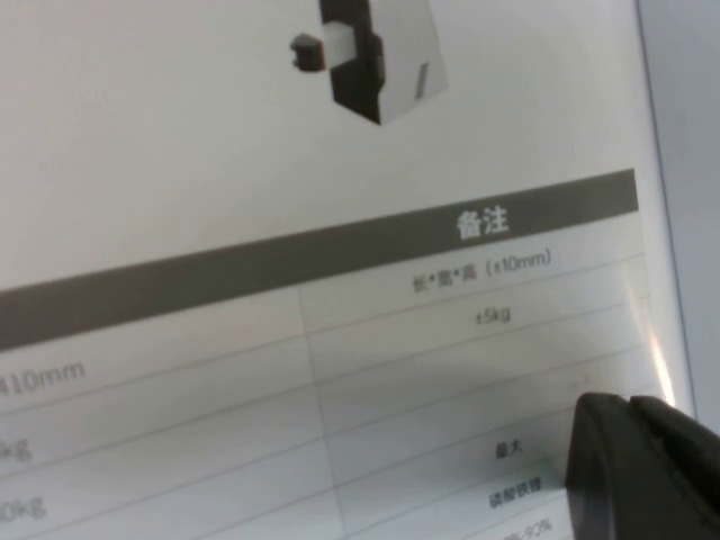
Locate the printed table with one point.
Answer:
(338, 293)

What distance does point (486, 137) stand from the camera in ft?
0.439

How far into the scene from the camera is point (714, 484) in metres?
0.084

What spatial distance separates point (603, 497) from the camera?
9.3 centimetres

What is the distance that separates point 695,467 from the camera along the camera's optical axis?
0.289 feet

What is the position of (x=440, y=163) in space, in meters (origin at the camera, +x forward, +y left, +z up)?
(0.130, -0.016, 0.022)

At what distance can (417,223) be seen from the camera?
0.129m

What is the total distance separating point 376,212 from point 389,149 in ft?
0.040

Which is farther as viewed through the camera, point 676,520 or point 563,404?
point 563,404

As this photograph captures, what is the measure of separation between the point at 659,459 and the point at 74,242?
0.293 ft

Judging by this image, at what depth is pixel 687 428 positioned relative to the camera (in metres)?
0.098

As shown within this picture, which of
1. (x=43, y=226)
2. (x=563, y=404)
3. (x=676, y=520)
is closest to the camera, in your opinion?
(x=676, y=520)

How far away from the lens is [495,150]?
134mm

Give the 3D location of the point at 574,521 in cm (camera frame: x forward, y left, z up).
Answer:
(11.1, -3.5, -3.9)

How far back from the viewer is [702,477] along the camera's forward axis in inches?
3.40

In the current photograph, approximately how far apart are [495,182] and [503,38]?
2.8cm

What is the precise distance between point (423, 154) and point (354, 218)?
0.019 m

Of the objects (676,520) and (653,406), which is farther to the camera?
(653,406)
